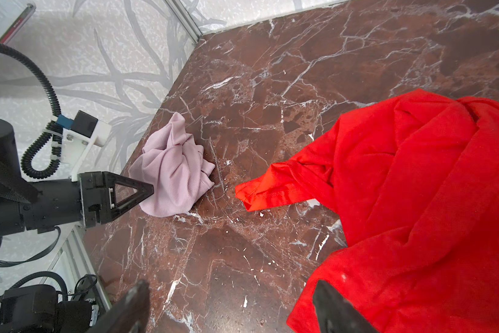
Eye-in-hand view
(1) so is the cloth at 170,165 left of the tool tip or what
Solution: yep
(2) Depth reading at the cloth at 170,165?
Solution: 375 mm
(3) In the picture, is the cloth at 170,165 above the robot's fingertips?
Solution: yep
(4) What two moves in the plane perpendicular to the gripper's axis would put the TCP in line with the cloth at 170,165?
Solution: left: 103 mm and down: 73 mm
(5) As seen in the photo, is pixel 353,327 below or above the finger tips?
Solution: below
